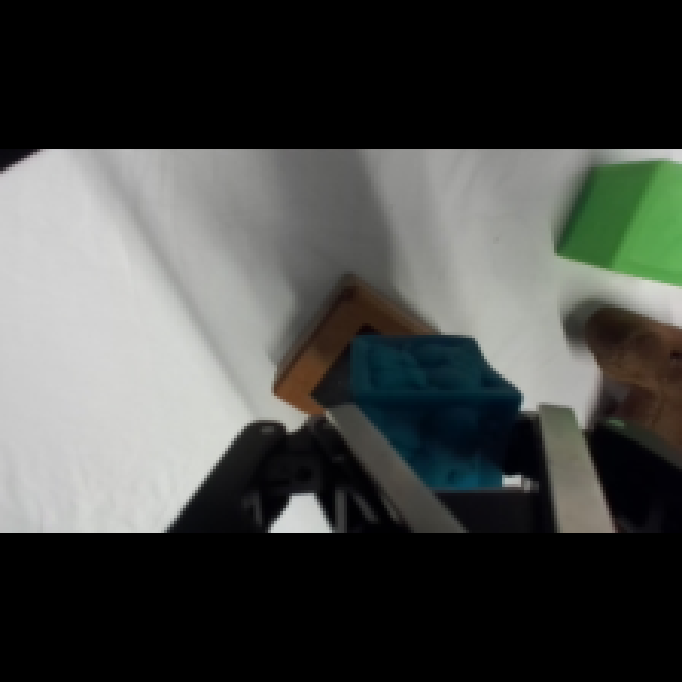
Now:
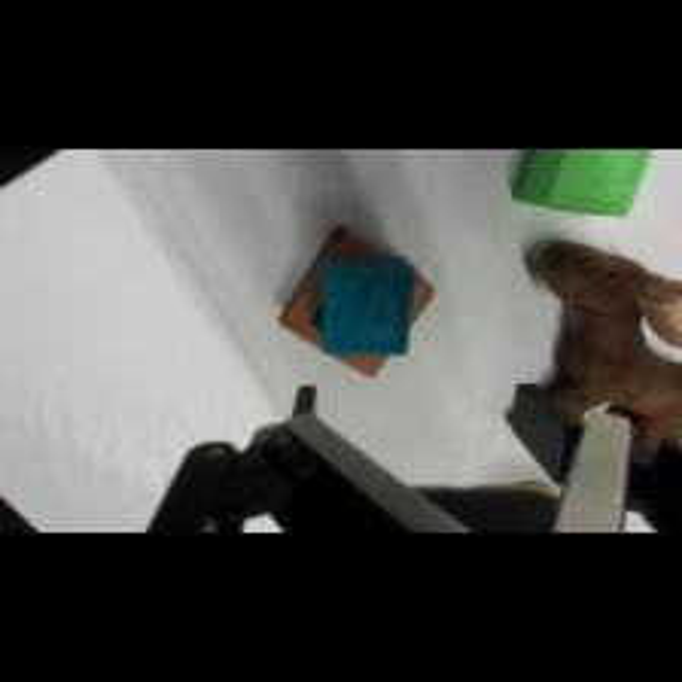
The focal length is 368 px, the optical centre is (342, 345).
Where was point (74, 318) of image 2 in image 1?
[22, 369]
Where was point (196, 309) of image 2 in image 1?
[172, 363]
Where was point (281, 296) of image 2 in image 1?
[276, 356]
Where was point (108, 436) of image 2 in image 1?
[63, 502]
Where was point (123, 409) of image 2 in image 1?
[82, 472]
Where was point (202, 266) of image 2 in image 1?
[181, 315]
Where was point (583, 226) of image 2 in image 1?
[632, 290]
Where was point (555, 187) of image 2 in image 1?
[621, 252]
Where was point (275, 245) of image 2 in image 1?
[270, 294]
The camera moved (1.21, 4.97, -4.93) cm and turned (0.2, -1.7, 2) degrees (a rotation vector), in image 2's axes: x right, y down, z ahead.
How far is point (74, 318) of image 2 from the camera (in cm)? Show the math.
Match in image 1: (22, 369)
Lens distortion: small
Without the rotation = (22, 369) rotated by (-0.2, 1.7, -2) degrees = (42, 380)
Disparity in y = 380 - 318 = 62 px
Pixels from centre = 380 - 345 = 35 px
Depth = (focal length * move down - pixels from centre * move ahead) / disparity = (368 * 4.97 - 35 * (-4.93)) / 62 = (1828.96 - (-172.55)) / 62 = 2001.51 / 62 = 32.3 cm
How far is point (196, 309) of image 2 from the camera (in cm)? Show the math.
Match in image 1: (172, 363)
Lens distortion: small
Without the rotation = (172, 363) rotated by (-0.2, 1.7, -2) degrees = (186, 370)
Disparity in y = 370 - 309 = 61 px
Pixels from centre = 370 - 345 = 25 px
Depth = (focal length * move down - pixels from centre * move ahead) / disparity = (368 * 4.97 - 25 * (-4.93)) / 61 = (1828.96 - (-123.25)) / 61 = 1952.21 / 61 = 32.0 cm
